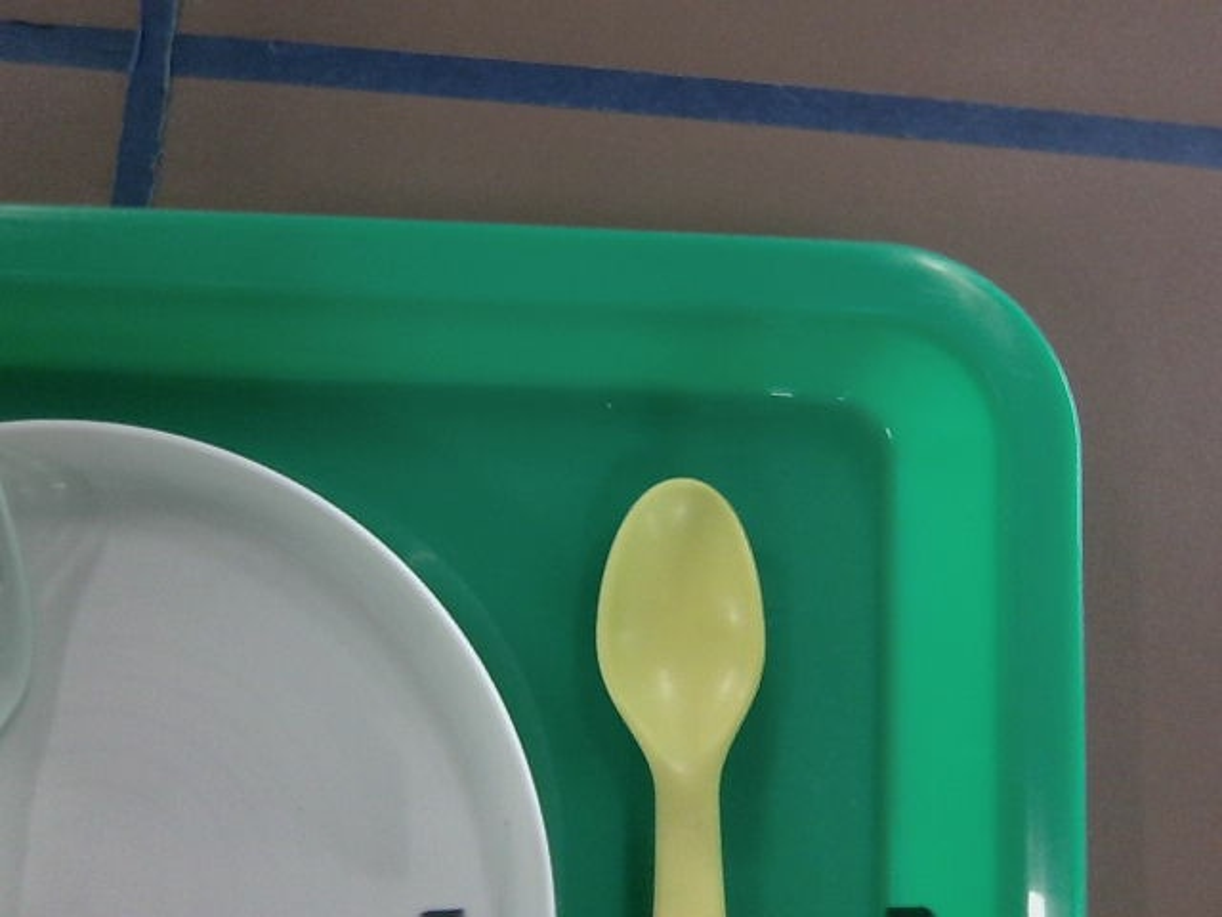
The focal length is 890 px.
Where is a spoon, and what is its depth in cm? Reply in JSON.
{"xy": [680, 610], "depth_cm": 17.8}
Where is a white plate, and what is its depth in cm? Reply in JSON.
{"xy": [256, 726], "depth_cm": 17.5}
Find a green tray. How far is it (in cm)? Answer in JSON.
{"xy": [482, 386], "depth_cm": 18.8}
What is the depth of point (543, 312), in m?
0.164
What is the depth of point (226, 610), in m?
0.175
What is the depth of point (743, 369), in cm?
18.2
